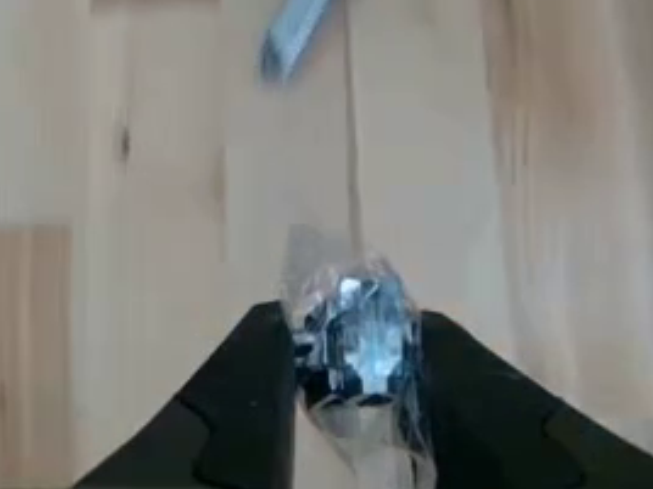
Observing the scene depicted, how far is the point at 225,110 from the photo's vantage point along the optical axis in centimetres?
26.3

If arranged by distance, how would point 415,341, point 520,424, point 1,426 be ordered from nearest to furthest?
point 520,424
point 415,341
point 1,426

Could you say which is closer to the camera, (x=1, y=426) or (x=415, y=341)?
(x=415, y=341)

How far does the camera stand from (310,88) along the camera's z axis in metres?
0.26

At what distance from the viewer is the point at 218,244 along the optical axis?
10.09 inches

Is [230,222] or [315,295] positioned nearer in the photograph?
[315,295]

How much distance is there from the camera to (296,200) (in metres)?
0.26

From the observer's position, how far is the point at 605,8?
0.27 m

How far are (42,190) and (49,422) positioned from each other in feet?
0.25

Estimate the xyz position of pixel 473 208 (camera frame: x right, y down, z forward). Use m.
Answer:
(0.046, -0.012, 0.256)

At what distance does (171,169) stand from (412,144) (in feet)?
0.26

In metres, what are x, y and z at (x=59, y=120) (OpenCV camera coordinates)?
(-0.092, -0.043, 0.265)

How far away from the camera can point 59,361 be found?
0.25m

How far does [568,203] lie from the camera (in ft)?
0.84

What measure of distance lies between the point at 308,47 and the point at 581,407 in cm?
14.3

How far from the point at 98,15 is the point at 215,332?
119mm

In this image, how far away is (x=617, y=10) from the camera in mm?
265
